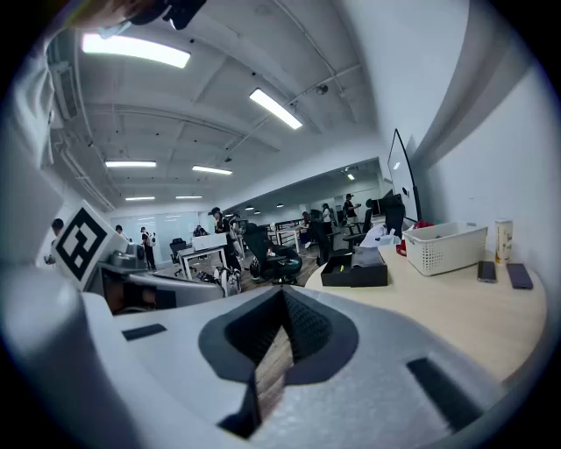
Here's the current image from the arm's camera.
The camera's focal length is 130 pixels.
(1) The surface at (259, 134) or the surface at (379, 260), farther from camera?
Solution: That's the surface at (259, 134).
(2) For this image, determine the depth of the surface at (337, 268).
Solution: Approximately 0.65 meters.
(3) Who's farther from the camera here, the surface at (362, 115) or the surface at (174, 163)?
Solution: The surface at (174, 163), I'd say.
